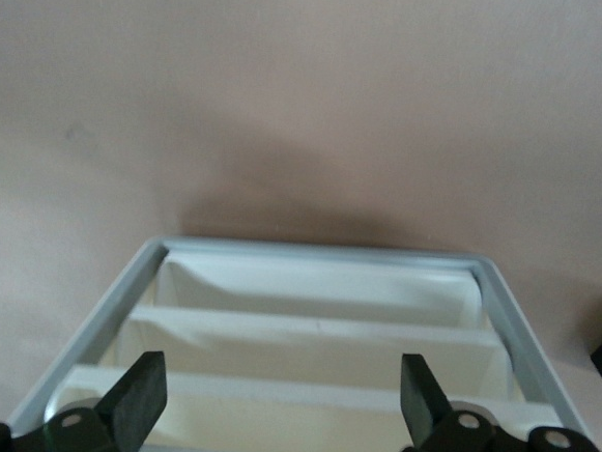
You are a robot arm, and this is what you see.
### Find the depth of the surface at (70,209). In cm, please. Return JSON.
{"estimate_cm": 35.6}

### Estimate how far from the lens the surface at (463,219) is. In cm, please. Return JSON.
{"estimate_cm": 31.1}

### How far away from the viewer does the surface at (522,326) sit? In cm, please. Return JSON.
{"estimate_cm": 26.6}

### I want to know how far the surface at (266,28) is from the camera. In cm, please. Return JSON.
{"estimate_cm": 26.1}

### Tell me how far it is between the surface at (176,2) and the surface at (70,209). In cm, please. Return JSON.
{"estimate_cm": 20.3}

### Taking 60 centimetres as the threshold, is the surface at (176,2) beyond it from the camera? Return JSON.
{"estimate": false}

